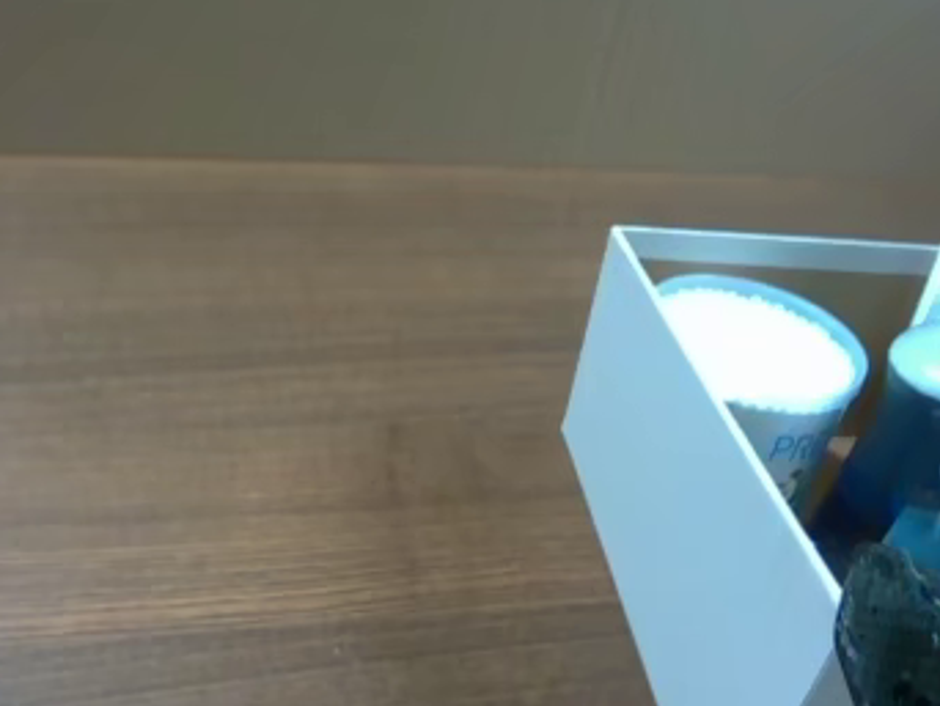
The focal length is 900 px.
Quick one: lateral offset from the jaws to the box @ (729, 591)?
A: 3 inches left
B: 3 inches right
B

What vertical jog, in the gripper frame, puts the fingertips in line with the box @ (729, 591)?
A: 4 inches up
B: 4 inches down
B

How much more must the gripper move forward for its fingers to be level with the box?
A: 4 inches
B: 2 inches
A

